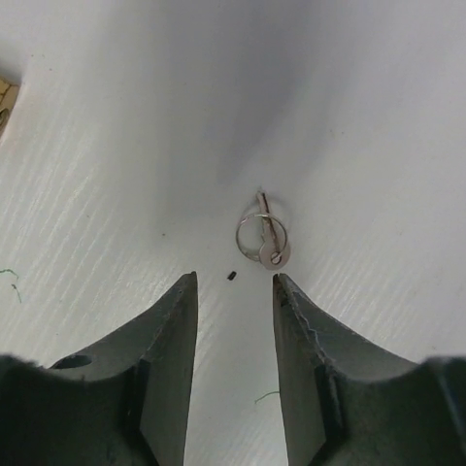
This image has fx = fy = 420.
The side offset from the fingertips to the small silver key located at (x=273, y=254) works out to 1.7 cm right.
The small silver key located at (x=273, y=254) lies ahead of the gripper tips, along the gripper axis, by 3.0 cm.
